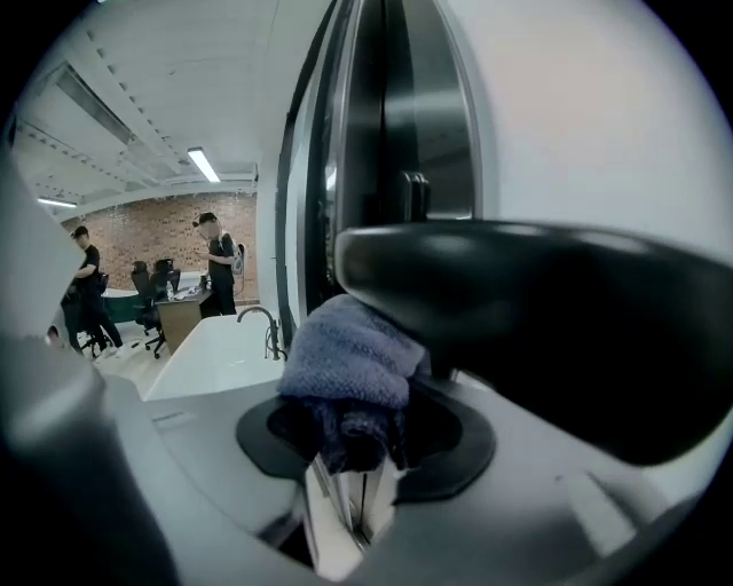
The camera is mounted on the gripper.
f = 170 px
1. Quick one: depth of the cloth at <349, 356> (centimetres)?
7.6 cm
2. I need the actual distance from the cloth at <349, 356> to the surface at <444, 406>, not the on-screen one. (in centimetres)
4.8 cm
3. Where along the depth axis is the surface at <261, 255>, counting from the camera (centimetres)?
235.5 cm
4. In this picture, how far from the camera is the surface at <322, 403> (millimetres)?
68 mm
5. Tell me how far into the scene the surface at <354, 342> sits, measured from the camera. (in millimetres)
79 mm
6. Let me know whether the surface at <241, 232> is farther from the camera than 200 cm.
yes
